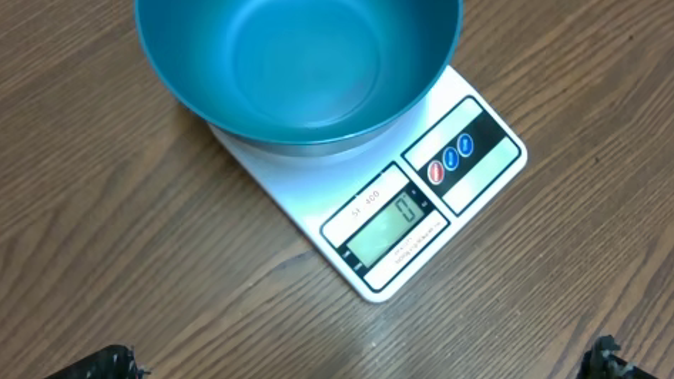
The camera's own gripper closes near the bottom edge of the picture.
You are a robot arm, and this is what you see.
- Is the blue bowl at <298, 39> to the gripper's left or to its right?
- left
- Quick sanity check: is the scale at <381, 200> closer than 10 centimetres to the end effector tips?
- no
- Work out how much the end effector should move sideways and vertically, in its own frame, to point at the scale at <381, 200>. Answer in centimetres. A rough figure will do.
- 1 centimetre to the right / 5 centimetres down
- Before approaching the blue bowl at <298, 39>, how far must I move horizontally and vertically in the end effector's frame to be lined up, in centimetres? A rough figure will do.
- 4 centimetres to the left / 4 centimetres up
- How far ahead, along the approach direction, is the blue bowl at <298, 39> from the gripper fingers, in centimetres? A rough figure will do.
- 24 centimetres
